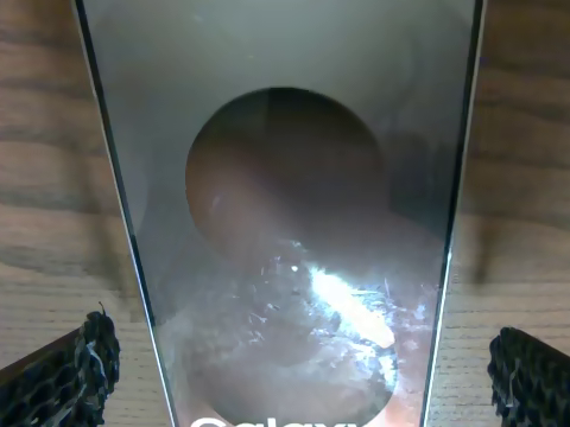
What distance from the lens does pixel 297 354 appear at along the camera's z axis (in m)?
0.11

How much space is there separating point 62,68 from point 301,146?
0.181ft

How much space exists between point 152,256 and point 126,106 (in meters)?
0.04

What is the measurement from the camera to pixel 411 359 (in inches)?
4.26

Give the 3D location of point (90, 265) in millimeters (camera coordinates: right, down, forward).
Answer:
(-52, 14, 108)

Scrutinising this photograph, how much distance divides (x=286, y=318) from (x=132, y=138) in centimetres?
5.8

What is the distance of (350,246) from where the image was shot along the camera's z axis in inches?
3.69

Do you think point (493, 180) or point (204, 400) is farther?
point (204, 400)

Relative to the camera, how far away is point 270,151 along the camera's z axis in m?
0.09

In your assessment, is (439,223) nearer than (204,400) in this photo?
Yes

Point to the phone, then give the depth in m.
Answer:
[285,214], 0.091 m

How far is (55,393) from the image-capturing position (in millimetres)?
76

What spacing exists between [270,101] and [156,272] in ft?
0.17

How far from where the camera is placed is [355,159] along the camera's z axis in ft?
0.28

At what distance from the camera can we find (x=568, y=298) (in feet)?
0.34

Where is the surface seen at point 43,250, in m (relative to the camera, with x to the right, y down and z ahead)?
(-0.064, 0.010, 0.107)

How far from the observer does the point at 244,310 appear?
0.10 metres

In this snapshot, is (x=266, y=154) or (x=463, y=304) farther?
(x=463, y=304)
